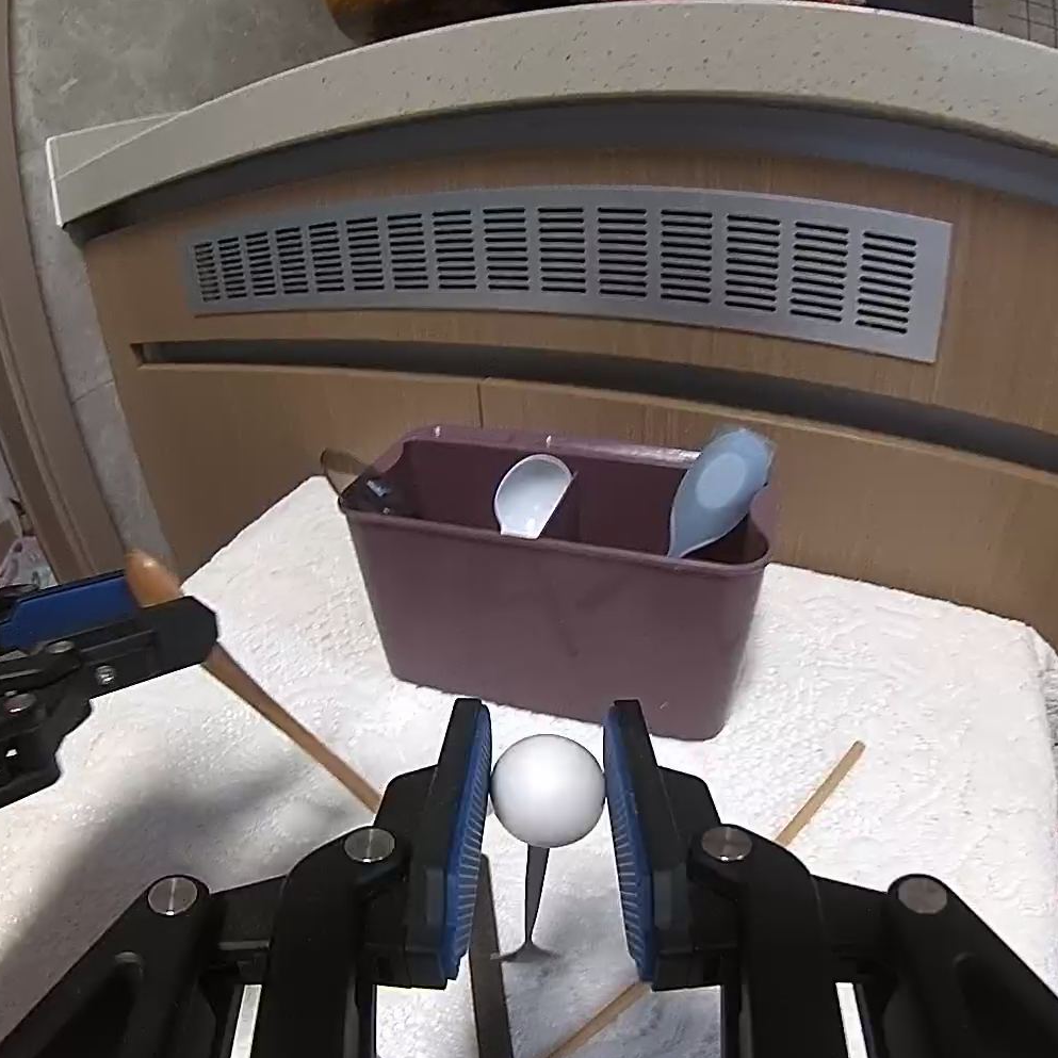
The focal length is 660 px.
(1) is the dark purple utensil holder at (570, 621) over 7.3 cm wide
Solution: Yes
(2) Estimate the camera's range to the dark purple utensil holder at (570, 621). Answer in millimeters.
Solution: Roughly 272 mm.
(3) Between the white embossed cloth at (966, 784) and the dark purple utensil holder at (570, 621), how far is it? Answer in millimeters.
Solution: Just about 209 mm.
